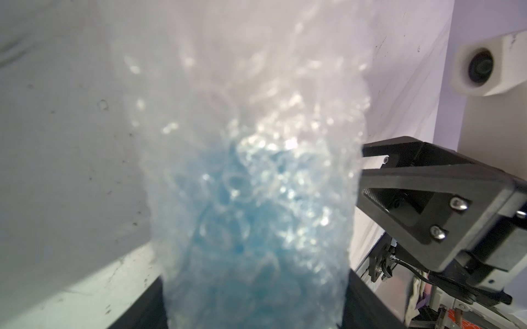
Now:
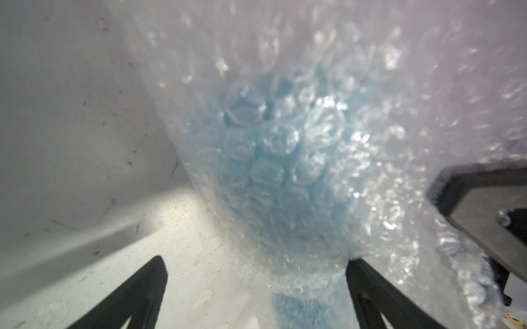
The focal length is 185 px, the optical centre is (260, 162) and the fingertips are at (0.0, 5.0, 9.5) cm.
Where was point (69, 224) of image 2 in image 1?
[81, 290]
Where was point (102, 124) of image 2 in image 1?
[106, 193]
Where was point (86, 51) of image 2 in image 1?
[90, 132]
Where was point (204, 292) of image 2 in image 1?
out of view
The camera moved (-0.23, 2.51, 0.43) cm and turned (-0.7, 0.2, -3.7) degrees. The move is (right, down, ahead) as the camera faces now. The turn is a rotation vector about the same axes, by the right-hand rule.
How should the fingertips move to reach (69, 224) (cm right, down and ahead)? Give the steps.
In image 1: (81, 290)
Lens distortion: small
Corrected for the turn = (81, 290) rotated by (0.7, -0.2, 3.7) degrees = (73, 275)
Disparity in y = 275 - 224 = 51 px
Pixels from centre = 275 - 162 = 113 px
Depth = (focal length * move down - pixels from centre * move ahead) / disparity = (185 * 2.51 - 113 * 0.43) / 51 = (464.35 - 48.59) / 51 = 415.76 / 51 = 8.2 cm
Right of the camera = (x - centre x) * depth / focal length = (69 - 260) * 8.2 / 185 = -8.5 cm
Down from the camera = (y - centre y) * depth / focal length = (224 - 162) * 8.2 / 185 = 2.7 cm
Offset = (right, down, depth) - fingertips = (-8.5, 2.7, 8.2) - (0.0, 5.0, 9.5) = (-8.5, -2.3, -1.3) cm
Between the fingers? no
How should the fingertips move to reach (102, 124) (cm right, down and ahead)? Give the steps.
In image 1: (106, 193)
Lens distortion: small
Corrected for the turn = (106, 193) rotated by (0.7, -0.2, 3.7) degrees = (104, 181)
Disparity in y = 181 - 124 = 57 px
Pixels from centre = 181 - 162 = 19 px
Depth = (focal length * move down - pixels from centre * move ahead) / disparity = (185 * 2.51 - 19 * 0.43) / 57 = (464.35 - 8.17) / 57 = 456.18 / 57 = 8.0 cm
Right of the camera = (x - centre x) * depth / focal length = (102 - 260) * 8.0 / 185 = -6.8 cm
Down from the camera = (y - centre y) * depth / focal length = (124 - 162) * 8.0 / 185 = -1.6 cm
Offset = (right, down, depth) - fingertips = (-6.8, -1.6, 8.0) - (0.0, 5.0, 9.5) = (-6.8, -6.6, -1.5) cm
Between the fingers? no
